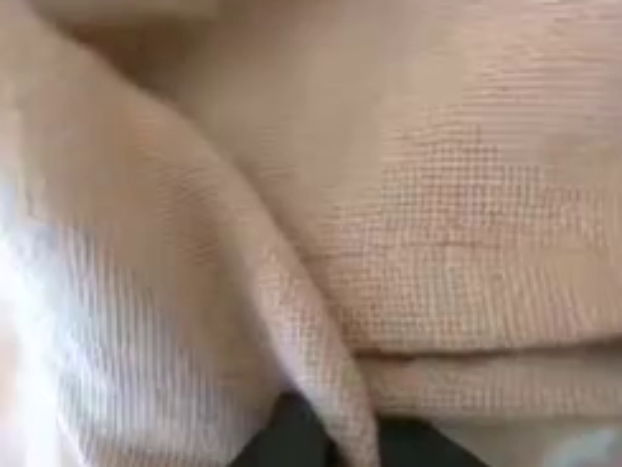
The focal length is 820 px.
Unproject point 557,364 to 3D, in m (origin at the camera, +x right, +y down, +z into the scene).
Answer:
(0.031, 0.017, 0.104)

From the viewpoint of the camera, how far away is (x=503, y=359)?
0.10 m

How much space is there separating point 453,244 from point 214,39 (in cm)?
5.6

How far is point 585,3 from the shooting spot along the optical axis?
11.1 centimetres

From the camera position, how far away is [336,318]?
0.330 ft

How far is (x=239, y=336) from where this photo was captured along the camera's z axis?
10.3cm

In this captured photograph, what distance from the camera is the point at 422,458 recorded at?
84 mm

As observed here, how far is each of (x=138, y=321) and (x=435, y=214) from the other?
1.52 inches

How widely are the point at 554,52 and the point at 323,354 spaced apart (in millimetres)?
50

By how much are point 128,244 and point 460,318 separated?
4.1 centimetres

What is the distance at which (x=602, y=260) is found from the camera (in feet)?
0.35

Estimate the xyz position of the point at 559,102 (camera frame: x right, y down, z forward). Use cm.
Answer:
(3.2, -1.7, 10.8)

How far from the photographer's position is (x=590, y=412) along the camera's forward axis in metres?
0.10

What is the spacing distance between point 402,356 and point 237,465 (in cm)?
2.8

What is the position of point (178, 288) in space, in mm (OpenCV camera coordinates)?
(-16, 7, 101)

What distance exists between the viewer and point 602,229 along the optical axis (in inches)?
4.25

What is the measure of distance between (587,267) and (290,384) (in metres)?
0.04

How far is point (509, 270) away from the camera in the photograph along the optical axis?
0.10 meters
